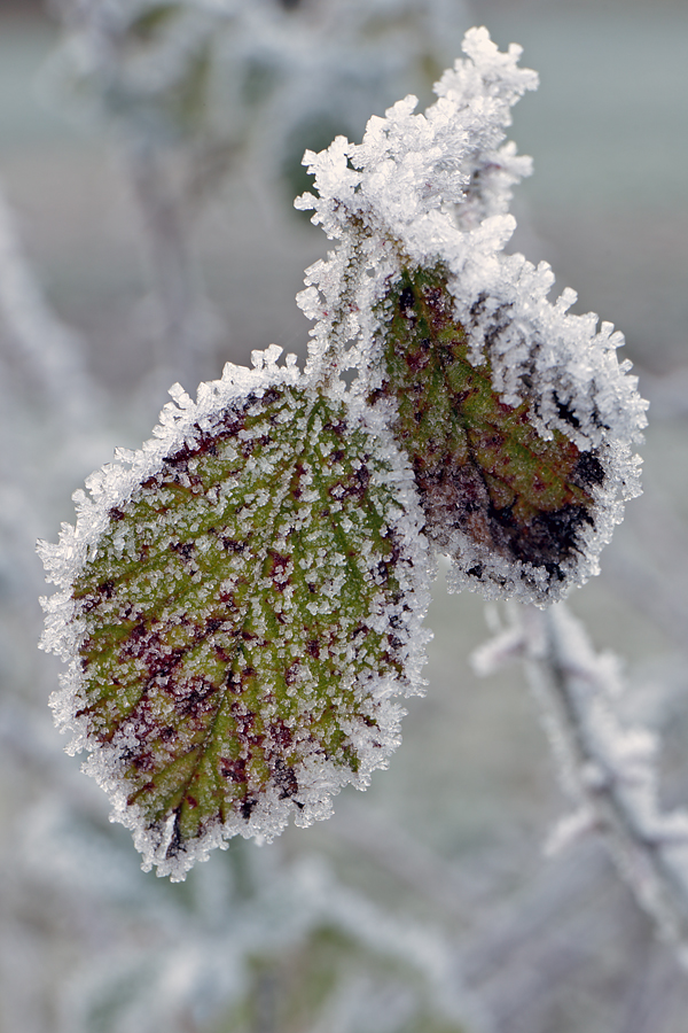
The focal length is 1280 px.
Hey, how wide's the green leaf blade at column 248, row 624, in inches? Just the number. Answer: 1.1
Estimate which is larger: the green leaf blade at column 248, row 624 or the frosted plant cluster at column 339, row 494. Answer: frosted plant cluster
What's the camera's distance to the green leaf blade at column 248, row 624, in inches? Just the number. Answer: 4.1
